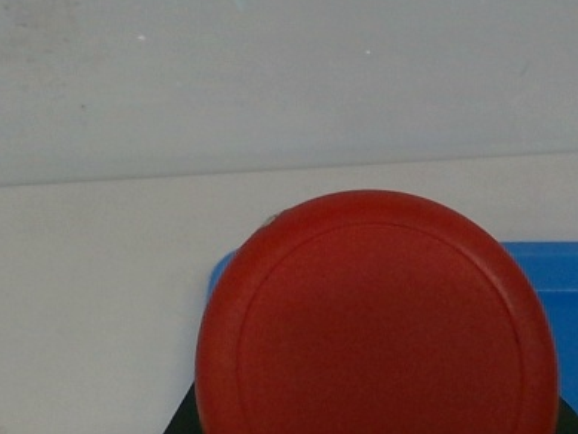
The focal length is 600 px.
Query: Camera-to-point x=278, y=147 range?
Result: roughly 582 mm
Query: How far away from the viewer does point x=42, y=384 sit?
Result: roughly 410 mm
Query: Estimate depth: the red button @ x=376, y=358.
Result: roughly 65 mm
Query: How far back is point x=75, y=247 relative to point x=283, y=222, as seen by the camera?
Result: roughly 433 mm
Query: At what distance from the camera does point x=391, y=373 appear?
Result: roughly 65 mm
Query: What distance is point x=36, y=33 from the camera at?
Result: roughly 520 mm
